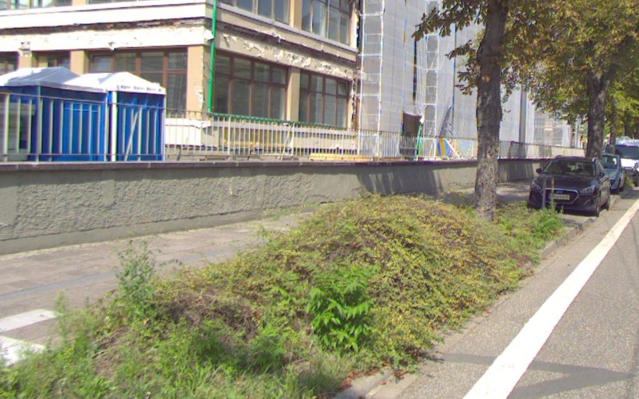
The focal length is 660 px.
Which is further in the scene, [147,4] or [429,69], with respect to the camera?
[429,69]

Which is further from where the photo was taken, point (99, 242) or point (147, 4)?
point (147, 4)

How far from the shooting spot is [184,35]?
79.6ft

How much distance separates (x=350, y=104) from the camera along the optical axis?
34.2 meters

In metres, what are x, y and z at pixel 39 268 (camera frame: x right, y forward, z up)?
(-2.69, 6.94, -0.63)

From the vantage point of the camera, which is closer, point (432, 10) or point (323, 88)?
point (432, 10)

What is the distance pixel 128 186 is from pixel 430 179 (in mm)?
11456

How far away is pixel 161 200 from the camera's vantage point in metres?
9.66

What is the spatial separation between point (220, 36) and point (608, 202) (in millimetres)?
14751

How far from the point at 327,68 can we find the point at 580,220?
65.7 feet

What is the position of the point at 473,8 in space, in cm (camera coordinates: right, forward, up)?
(251, 1036, 299)

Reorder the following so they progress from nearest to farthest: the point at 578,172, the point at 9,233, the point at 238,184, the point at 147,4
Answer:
the point at 9,233 < the point at 238,184 < the point at 578,172 < the point at 147,4

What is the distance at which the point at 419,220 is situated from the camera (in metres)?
6.78

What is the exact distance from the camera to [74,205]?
840cm

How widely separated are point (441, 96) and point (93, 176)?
3243 cm

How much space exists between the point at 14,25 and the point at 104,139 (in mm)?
21626

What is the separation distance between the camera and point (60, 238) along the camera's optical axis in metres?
8.22

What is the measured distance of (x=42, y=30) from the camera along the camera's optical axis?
28.1 metres

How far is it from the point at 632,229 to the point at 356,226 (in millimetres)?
8461

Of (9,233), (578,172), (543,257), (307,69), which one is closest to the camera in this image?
(9,233)

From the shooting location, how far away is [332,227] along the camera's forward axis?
616cm

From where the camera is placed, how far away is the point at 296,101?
3609 centimetres

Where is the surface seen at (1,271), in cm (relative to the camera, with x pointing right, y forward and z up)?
(-295, 677, -64)
